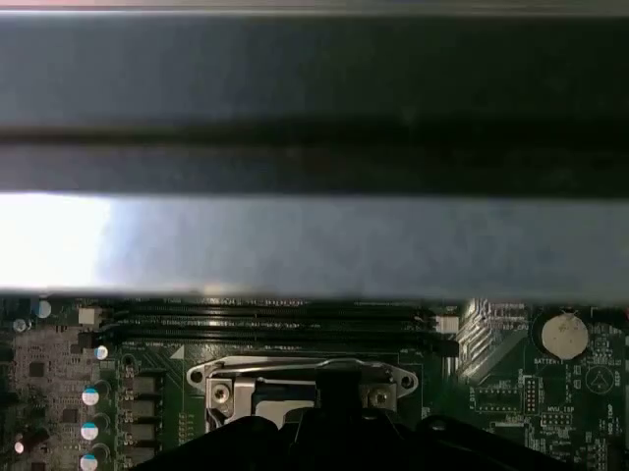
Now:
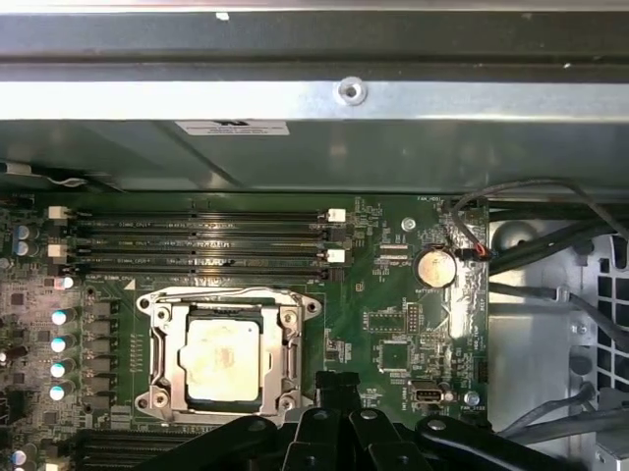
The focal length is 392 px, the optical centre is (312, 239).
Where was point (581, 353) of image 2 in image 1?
out of view
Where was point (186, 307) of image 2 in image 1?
[251, 384]
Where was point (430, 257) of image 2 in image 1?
[557, 322]
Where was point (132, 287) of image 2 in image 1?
[180, 355]
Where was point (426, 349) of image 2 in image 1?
[547, 434]
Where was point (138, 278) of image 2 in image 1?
[187, 344]
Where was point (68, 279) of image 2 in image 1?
[101, 349]
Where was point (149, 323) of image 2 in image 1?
[204, 402]
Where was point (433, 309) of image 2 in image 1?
[556, 384]
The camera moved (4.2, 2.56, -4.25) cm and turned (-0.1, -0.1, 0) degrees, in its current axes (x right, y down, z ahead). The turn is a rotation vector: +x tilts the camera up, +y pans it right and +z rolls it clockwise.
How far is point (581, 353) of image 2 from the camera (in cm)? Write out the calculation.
Match in image 1: out of view, so can't triangulate
Depth ~ 22.1 cm
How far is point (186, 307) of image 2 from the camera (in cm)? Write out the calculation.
Match in image 1: (251, 384)
Lens distortion: small
Corrected for the turn = (251, 384) rotated by (0.1, 0.1, 0) degrees = (252, 383)
Disparity in y = 383 - 307 = 76 px
Pixels from centre = 383 - 239 = 144 px
Depth = (focal length * move down - pixels from centre * move ahead) / disparity = (392 * 2.56 - 144 * (-4.25)) / 76 = (1003.52 - (-612)) / 76 = 1615.52 / 76 = 21.3 cm
